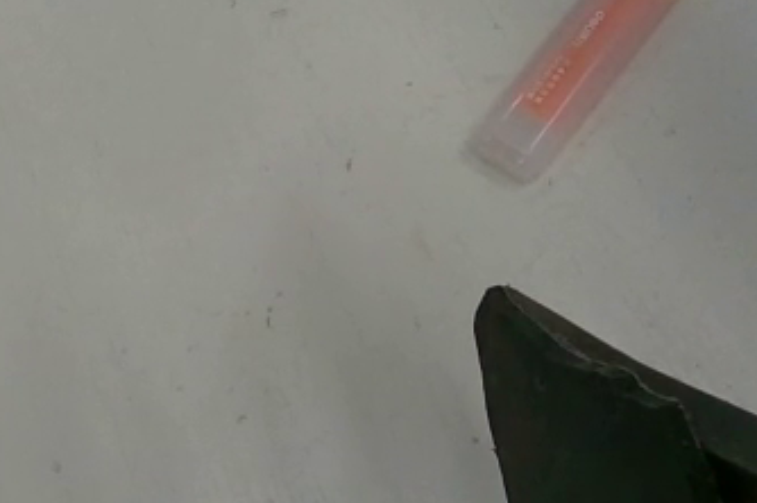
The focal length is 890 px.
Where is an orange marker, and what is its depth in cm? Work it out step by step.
Position in the image: (563, 82)
Endpoints: (565, 16), (626, 64)
Apparent span = sqrt((626 - 565)^2 + (64 - 16)^2) = 78 px
Physical span ≈ 2.4 cm
Depth = focal length * physical span / apparent span = 890 * 2.4 / 78 = 27.4 cm
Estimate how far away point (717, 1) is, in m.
0.28
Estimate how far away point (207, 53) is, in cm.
32.9
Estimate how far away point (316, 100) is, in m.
0.31
